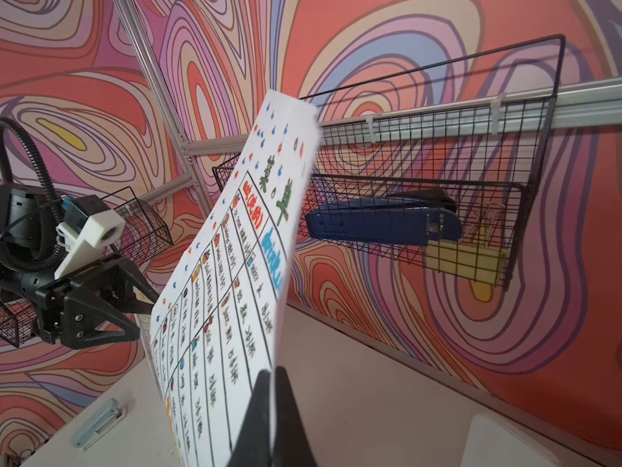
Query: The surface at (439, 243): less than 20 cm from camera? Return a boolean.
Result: false
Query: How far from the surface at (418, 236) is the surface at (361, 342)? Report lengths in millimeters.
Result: roughly 452 mm
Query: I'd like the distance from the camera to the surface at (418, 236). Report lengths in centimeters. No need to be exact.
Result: The depth is 28 cm.
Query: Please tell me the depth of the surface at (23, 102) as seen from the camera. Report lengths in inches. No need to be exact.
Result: Estimated at 19 in.
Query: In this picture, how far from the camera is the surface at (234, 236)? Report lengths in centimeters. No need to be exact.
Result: I'd say 17 cm.
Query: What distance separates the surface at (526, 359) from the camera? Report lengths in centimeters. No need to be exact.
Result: It's about 47 cm away.
